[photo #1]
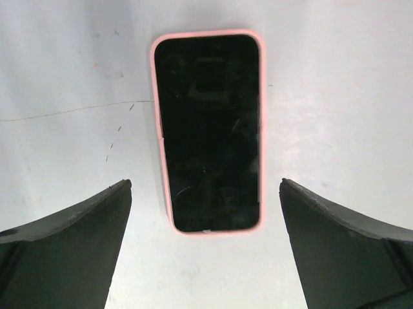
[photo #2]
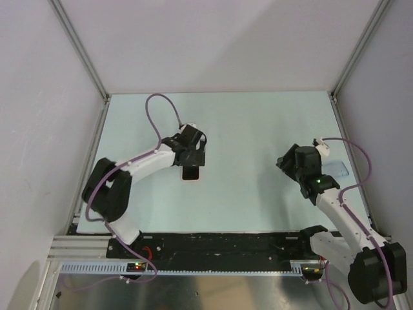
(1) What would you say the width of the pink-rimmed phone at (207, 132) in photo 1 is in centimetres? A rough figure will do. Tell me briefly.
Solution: About 8 centimetres, judging by the image.
